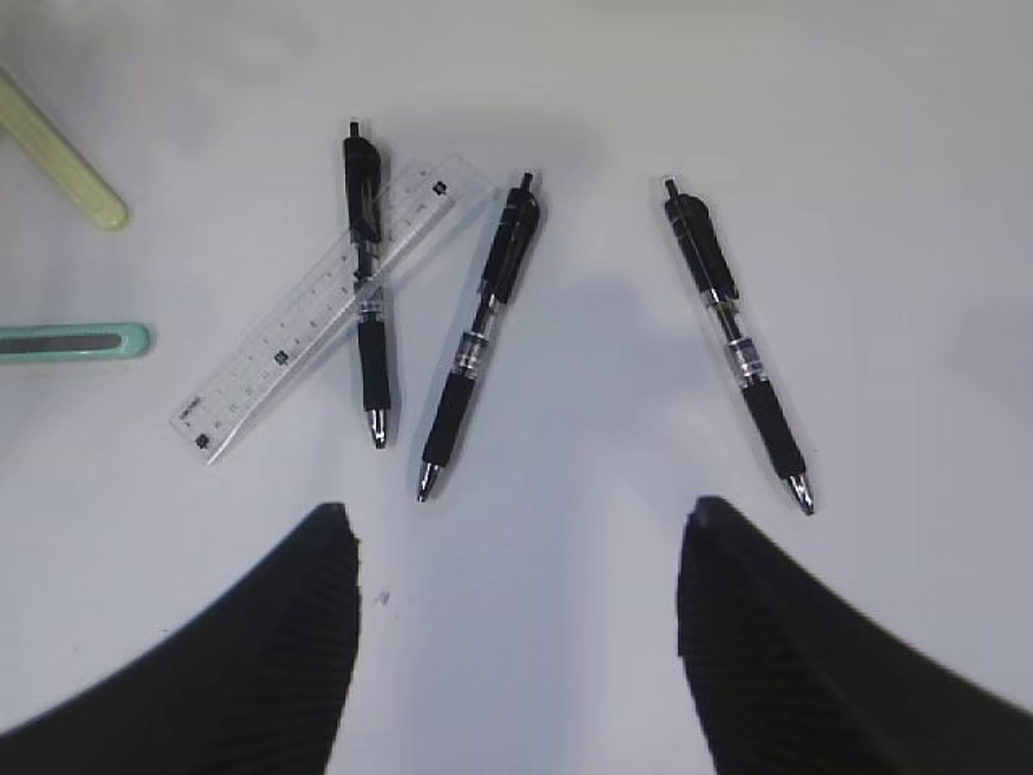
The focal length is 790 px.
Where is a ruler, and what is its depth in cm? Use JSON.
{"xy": [313, 314], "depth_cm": 34.4}
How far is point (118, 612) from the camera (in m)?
0.34
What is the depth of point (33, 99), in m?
0.39
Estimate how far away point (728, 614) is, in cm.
9.5
